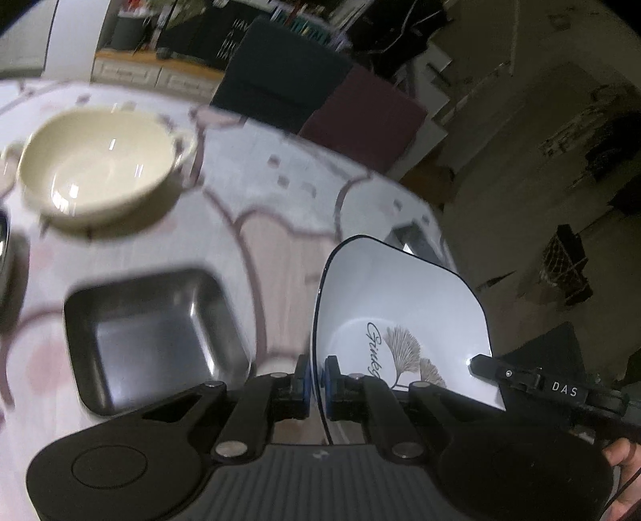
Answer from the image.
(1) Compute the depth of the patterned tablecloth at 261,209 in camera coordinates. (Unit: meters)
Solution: Roughly 0.370 meters from the viewpoint.
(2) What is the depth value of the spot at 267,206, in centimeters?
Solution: The spot at 267,206 sits about 37.8 centimeters away.
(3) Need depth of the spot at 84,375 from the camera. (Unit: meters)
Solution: 0.160 meters.
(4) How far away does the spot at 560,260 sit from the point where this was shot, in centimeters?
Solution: It's roughly 133.8 centimeters from the lens.
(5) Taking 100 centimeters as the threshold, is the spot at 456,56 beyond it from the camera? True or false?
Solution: True
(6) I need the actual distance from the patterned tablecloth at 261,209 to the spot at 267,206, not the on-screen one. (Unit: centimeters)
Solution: That's roughly 1.2 centimeters.
